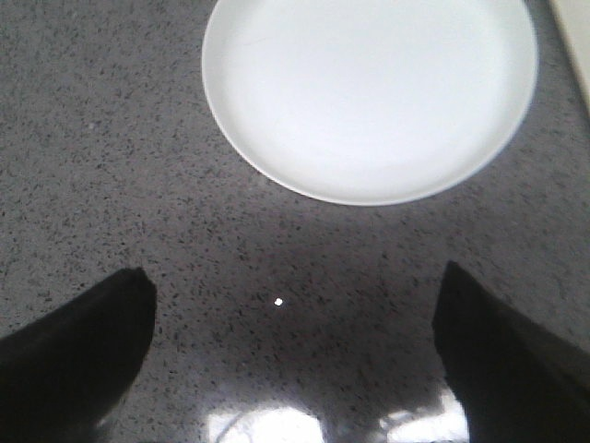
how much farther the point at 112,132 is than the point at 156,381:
51 mm
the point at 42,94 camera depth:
298 mm
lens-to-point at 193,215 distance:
258 mm
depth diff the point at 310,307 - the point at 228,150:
-35 mm
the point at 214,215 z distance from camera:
256 mm
